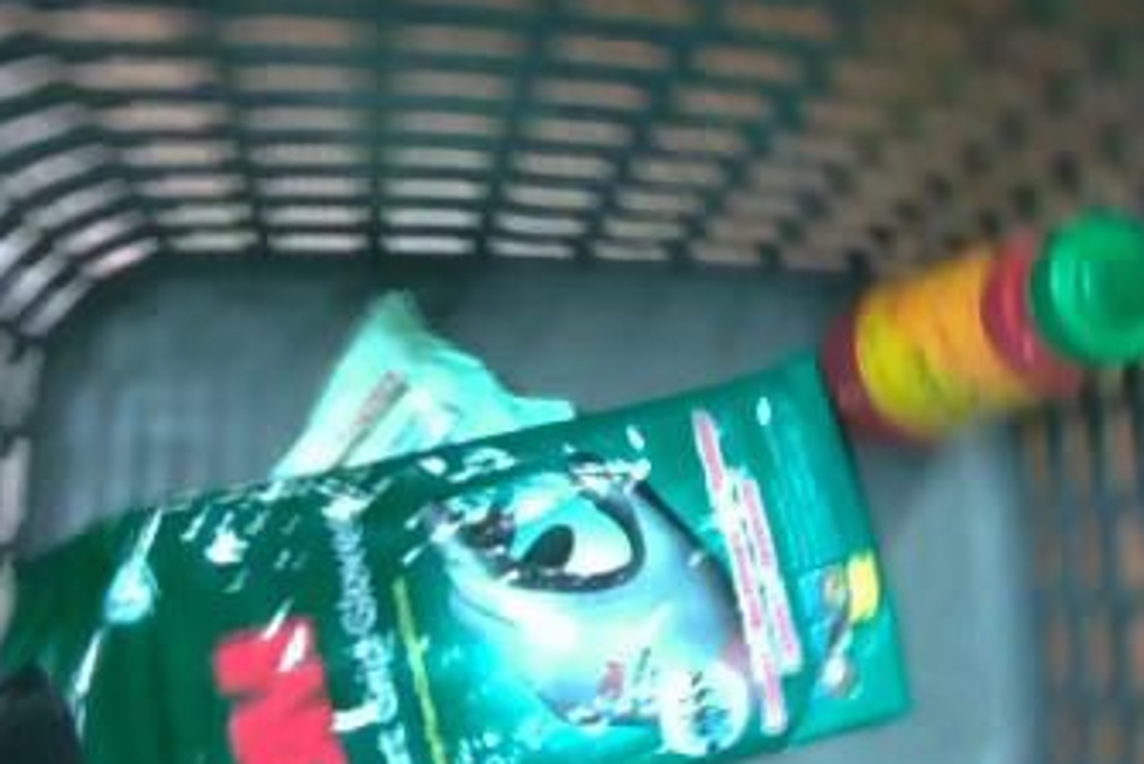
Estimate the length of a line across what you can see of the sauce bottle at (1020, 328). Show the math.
True size ≈ 5.1 cm
Opposite edges: (992, 243), (1044, 399)
Size in the image = √((1044 - 992)² + (399 - 243)²) = 164 px
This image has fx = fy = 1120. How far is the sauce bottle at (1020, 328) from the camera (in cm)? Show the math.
Depth = focal length × true size / size in the image = 1120 × 5.1 / 164 = 34.8 cm
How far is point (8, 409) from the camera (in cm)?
33.8
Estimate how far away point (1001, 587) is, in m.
0.439
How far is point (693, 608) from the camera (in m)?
0.377
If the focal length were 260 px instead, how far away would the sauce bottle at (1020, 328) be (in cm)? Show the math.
Depth = focal length × true size / size in the image = 260 × 5.1 / 164 = 8.1 cm
